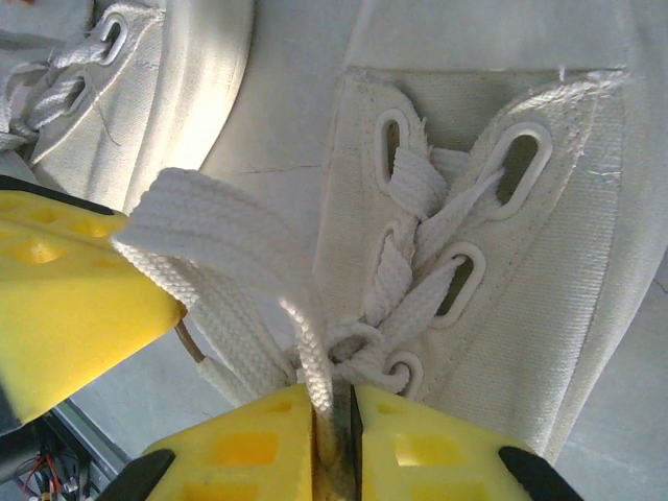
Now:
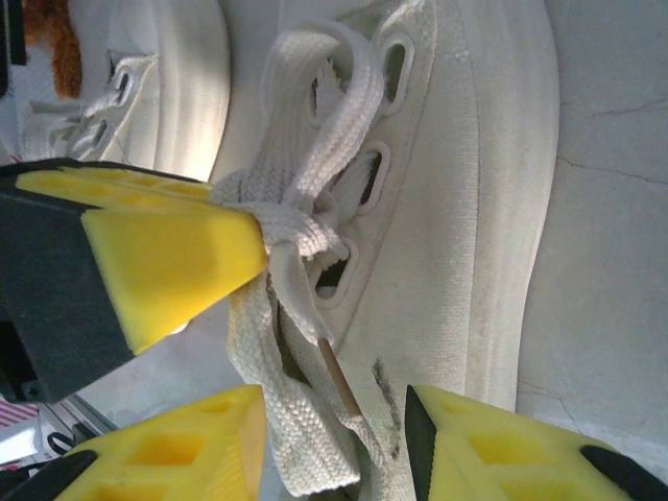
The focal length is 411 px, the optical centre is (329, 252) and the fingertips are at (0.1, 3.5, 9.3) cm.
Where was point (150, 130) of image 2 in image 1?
[142, 103]
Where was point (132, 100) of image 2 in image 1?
[122, 60]
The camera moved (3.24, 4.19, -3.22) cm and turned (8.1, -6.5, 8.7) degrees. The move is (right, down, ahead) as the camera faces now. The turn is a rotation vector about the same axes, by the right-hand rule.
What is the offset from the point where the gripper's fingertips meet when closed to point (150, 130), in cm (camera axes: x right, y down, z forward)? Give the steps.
Match in image 1: (142, 103)
Lens distortion: small
Corrected for the turn = (142, 103) rotated by (-8.1, 6.5, -8.7) degrees = (187, 195)
Disparity in y = 195 - 130 = 65 px
Pixels from centre = 195 - 252 = -57 px
Depth = (focal length × move down - pixels from centre × move ahead) / disparity = (411 × 4.19 - (-57) × (-3.22)) / 65 = (1722.09 - 183.54) / 65 = 1538.55 / 65 = 23.7 cm
Right of the camera = (x - centre x) × depth / focal length = (150 - 329) × 23.7 / 411 = -10.3 cm
Down from the camera = (y - centre y) × depth / focal length = (130 - 252) × 23.7 / 411 = -7.0 cm
From the fingertips = (right, down, depth) - fingertips = (-10.3, -7.0, 23.7) - (0.1, 3.5, 9.3) = (-10.4, -10.5, 14.4) cm
Would closing now pinch that exact spot? no
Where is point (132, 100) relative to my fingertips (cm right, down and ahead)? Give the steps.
Match in image 1: (122, 60)
Lens distortion: small
Corrected for the turn = (122, 60) rotated by (-8.1, 6.5, -8.7) degrees = (166, 160)
Disparity in y = 160 - 100 = 60 px
Pixels from centre = 160 - 252 = -92 px
Depth = (focal length × move down - pixels from centre × move ahead) / disparity = (411 × 4.19 - (-92) × (-3.22)) / 60 = (1722.09 - 296.24) / 60 = 1425.85 / 60 = 23.8 cm
Right of the camera = (x - centre x) × depth / focal length = (132 - 329) × 23.8 / 411 = -11.4 cm
Down from the camera = (y - centre y) × depth / focal length = (100 - 252) × 23.8 / 411 = -8.8 cm
From the fingertips = (right, down, depth) - fingertips = (-11.4, -8.8, 23.8) - (0.1, 3.5, 9.3) = (-11.5, -12.3, 14.5) cm
Would closing now pinch that exact spot? no
